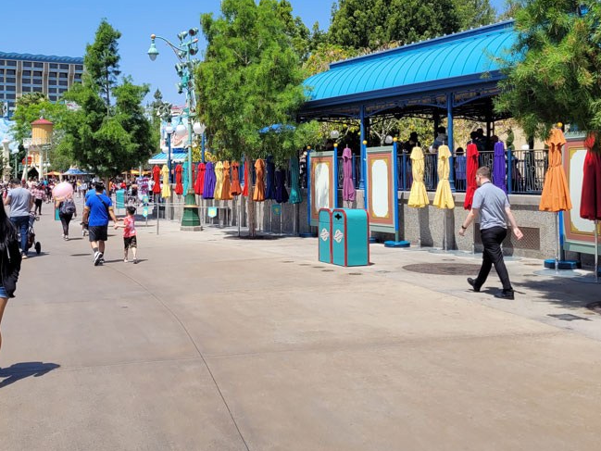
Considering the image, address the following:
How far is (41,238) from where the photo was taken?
74.4 ft

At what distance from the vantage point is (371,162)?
18806 mm

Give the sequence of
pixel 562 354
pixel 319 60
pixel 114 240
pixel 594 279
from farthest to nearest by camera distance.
pixel 319 60
pixel 114 240
pixel 594 279
pixel 562 354

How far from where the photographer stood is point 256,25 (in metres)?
20.8

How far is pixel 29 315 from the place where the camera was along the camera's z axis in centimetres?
935

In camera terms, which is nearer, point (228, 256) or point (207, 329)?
point (207, 329)

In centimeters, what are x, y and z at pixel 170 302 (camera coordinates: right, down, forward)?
(-186, 109, 1016)

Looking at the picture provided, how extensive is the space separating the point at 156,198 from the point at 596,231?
19.2 meters

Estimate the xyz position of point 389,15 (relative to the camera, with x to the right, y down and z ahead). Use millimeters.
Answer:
(5543, -13137, 44177)

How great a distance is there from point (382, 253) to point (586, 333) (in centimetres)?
883

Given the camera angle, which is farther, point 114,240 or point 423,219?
point 114,240

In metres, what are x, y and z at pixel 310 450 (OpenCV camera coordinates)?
(0.06, 1.44, 4.71)

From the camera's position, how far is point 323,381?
6.23 meters

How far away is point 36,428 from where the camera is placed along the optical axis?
199 inches

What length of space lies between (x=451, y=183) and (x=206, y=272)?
24.8ft

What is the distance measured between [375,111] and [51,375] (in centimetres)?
1685

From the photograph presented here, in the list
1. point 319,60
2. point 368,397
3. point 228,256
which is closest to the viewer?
point 368,397

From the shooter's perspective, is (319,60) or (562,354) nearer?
(562,354)

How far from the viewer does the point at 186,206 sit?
86.1 ft

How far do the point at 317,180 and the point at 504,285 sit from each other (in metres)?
11.1

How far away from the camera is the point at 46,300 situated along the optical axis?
10529mm

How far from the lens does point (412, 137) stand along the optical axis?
1988 cm

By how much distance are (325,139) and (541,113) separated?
60.2 ft
